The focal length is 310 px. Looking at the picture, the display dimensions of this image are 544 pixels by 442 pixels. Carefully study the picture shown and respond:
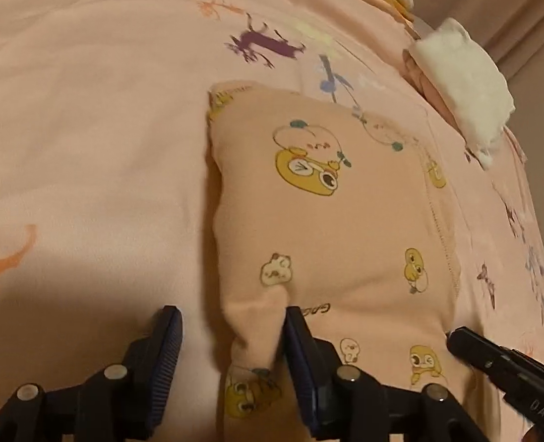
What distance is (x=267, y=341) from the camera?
0.10m

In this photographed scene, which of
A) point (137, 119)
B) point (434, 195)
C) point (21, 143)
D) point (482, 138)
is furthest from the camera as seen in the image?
point (482, 138)

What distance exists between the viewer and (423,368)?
0.14 m

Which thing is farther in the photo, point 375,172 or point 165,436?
point 375,172

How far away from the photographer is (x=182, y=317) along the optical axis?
0.358 feet

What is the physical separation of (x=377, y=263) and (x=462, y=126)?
1.675ft

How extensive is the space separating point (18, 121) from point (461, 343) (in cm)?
29.2

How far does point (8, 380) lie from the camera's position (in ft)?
0.21

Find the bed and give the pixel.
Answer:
(59, 137)

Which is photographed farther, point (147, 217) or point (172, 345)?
point (147, 217)

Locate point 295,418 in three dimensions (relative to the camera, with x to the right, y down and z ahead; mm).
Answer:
(10, 69, 91)

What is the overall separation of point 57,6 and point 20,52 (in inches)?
3.37

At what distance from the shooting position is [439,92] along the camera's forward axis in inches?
18.37

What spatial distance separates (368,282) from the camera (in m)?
0.13

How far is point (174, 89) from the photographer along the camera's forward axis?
17.3cm

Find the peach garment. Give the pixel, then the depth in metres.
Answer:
(332, 221), 0.127 metres

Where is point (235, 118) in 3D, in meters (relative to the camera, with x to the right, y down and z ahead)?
(-0.017, -0.053, 0.149)

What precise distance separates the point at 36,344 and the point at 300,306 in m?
0.10

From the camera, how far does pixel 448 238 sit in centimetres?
17.8
